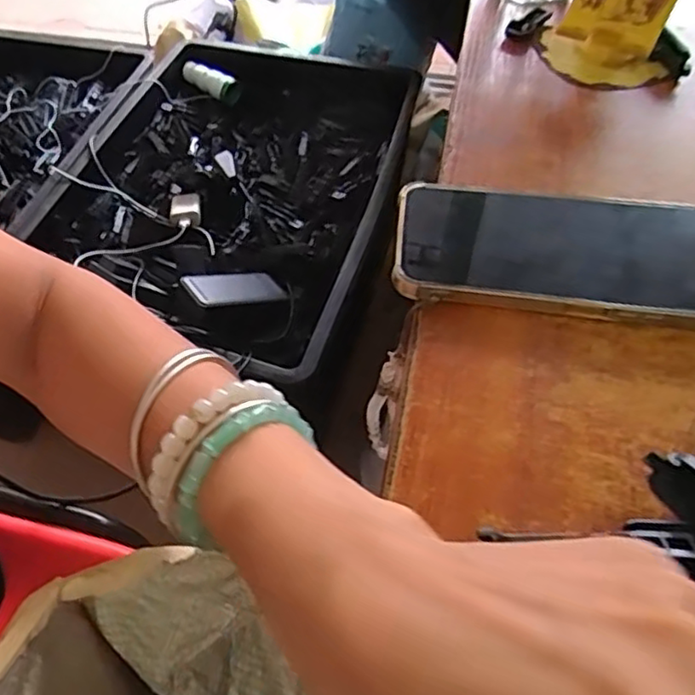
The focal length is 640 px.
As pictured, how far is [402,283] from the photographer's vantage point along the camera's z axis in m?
0.348

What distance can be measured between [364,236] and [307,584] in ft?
2.107

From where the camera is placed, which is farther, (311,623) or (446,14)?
(446,14)

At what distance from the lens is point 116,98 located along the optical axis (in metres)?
0.925

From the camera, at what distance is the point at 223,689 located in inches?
13.69

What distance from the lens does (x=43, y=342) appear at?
0.827 feet

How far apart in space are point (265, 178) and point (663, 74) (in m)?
0.546

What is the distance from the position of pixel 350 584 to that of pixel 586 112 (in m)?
0.403

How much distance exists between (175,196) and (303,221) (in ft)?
0.613

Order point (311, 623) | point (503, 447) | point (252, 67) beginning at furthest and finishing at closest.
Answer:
point (252, 67), point (503, 447), point (311, 623)

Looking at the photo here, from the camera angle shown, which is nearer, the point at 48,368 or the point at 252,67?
the point at 48,368

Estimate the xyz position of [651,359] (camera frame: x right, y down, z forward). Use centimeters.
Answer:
(13.9, 0.3, 34.5)

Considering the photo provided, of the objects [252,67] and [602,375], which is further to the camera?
[252,67]

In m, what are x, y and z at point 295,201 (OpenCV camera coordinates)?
(-0.077, -0.206, 0.885)

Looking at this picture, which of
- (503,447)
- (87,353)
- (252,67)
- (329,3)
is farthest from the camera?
(329,3)

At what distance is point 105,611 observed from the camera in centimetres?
31.4

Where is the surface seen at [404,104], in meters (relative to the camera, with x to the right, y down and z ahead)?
(0.074, -0.351, 0.924)

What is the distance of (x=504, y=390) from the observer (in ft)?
1.063

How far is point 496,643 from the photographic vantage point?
0.477 ft

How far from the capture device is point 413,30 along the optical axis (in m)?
1.048

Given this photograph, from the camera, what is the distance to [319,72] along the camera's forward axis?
0.994 metres

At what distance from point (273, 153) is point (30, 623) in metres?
0.809

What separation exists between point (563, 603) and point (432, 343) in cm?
19.3
